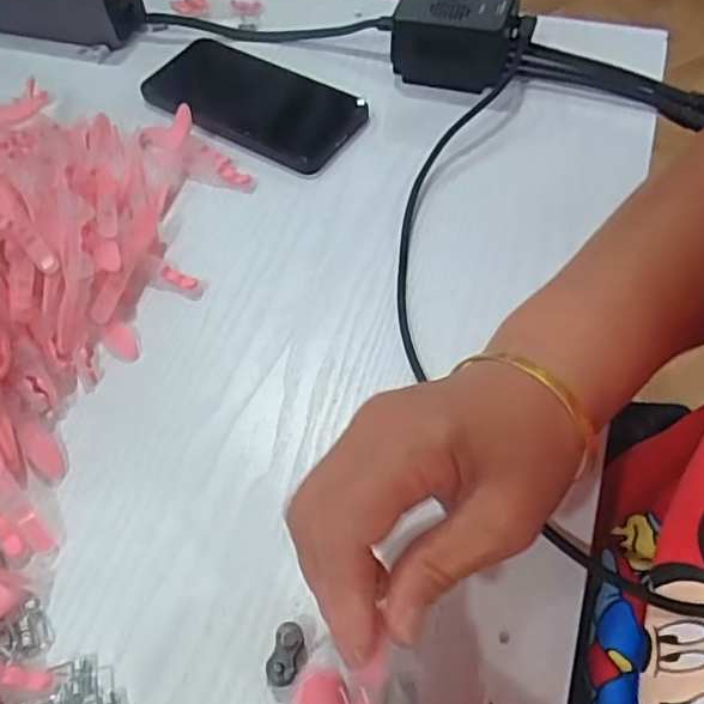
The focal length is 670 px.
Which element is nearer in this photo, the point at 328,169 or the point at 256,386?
the point at 256,386

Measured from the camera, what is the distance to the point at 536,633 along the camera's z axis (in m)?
0.283

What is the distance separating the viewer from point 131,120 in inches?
19.07

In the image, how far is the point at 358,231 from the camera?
414mm

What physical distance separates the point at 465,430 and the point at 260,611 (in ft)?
0.468

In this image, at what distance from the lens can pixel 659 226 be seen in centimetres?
29.3

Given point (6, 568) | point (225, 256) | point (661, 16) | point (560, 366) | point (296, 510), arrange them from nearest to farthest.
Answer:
point (296, 510) → point (560, 366) → point (6, 568) → point (225, 256) → point (661, 16)

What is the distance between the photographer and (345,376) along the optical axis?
358 millimetres

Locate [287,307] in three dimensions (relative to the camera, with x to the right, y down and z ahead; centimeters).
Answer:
(-3.7, -2.6, 38.4)

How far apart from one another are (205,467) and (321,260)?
0.144m

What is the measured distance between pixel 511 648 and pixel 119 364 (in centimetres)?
24.3

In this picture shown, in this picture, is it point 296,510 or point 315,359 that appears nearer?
point 296,510

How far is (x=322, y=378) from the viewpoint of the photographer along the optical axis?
1.175 ft

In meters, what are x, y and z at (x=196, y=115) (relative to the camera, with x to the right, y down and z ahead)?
(-0.108, -0.164, 0.462)

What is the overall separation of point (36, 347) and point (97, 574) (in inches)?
4.97

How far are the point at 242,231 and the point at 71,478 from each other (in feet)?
0.588

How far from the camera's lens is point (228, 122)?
0.459m

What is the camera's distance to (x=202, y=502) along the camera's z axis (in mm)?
322

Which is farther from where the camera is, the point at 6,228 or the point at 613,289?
the point at 6,228

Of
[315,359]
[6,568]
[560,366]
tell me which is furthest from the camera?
[315,359]

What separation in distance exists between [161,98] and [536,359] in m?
0.355

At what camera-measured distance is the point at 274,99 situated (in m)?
0.469

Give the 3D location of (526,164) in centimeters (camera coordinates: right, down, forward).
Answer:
(11.5, -12.4, 44.6)
